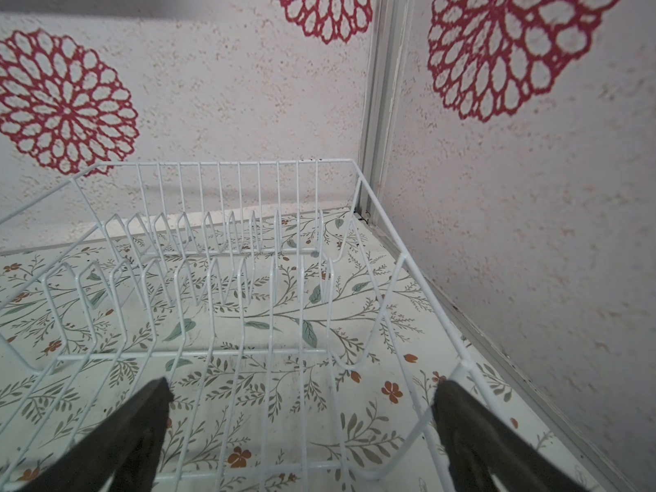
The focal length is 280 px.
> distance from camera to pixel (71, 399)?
About 20.9 cm from the camera.
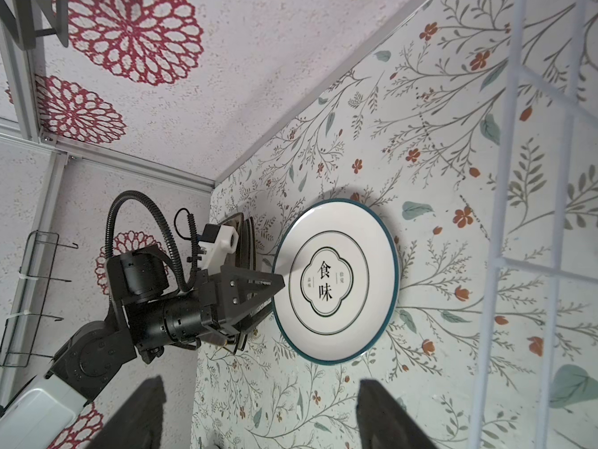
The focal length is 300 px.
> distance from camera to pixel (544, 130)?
About 24.6 cm from the camera.
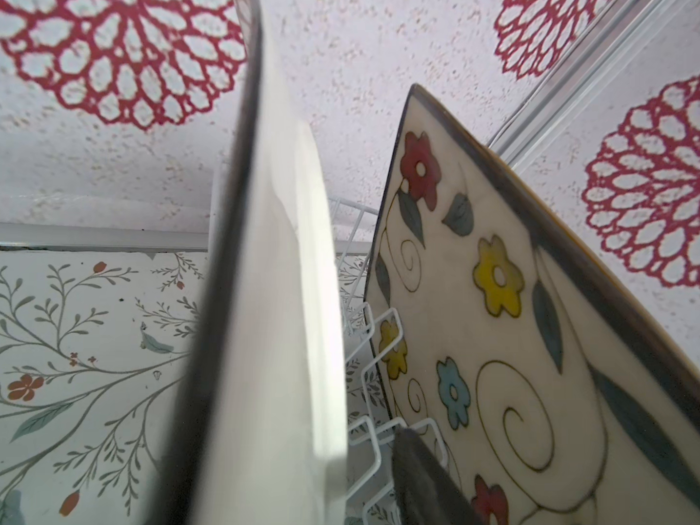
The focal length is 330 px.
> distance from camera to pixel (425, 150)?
About 18.4 cm from the camera.
